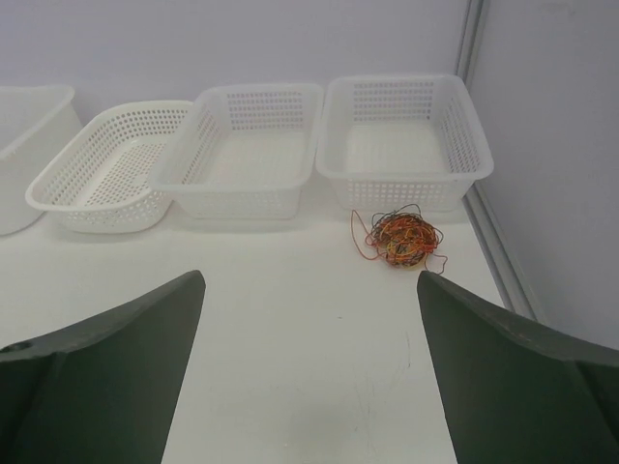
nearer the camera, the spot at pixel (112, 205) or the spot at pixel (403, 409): the spot at pixel (403, 409)
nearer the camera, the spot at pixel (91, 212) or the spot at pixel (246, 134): the spot at pixel (91, 212)
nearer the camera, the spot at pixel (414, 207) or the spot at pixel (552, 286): the spot at pixel (552, 286)
